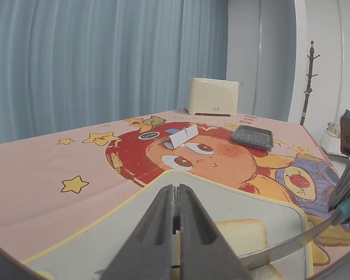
**Question:** Given the bread at (244, 236) and the toaster at (213, 96), return the one closer to the camera.
**Answer:** the bread

**Question:** Point (279, 197) is it farther from camera than point (273, 14)? True or false?
**Answer:** false

**Question:** Could you check which is nearer to the camera, point (69, 205) or point (74, 17)?
**Answer:** point (69, 205)

**Question:** Could you estimate how far point (229, 62) is from the camera? [mm] Roughly is fine.
**Answer:** around 2491 mm

**Question:** Nearer to camera: point (189, 1), or point (103, 198)?
**Answer:** point (103, 198)

